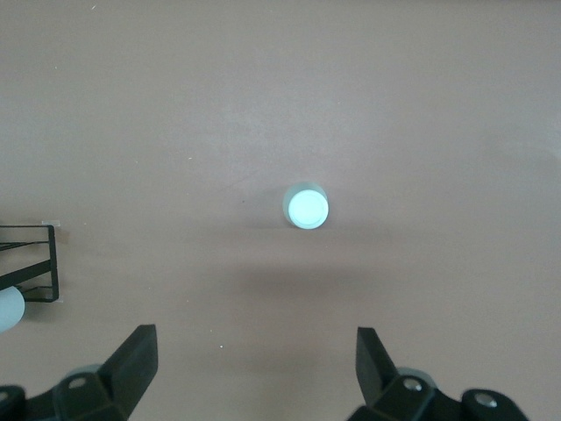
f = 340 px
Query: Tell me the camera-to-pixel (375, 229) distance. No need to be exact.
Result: About 22 inches.
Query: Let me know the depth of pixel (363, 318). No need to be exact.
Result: About 23 inches.
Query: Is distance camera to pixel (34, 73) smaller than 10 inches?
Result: Nope.
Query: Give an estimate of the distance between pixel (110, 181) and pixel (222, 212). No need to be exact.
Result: About 8 inches.
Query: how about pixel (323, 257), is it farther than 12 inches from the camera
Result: Yep.
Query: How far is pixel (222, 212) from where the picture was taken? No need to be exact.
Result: About 22 inches.
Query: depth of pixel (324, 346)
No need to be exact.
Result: About 23 inches.
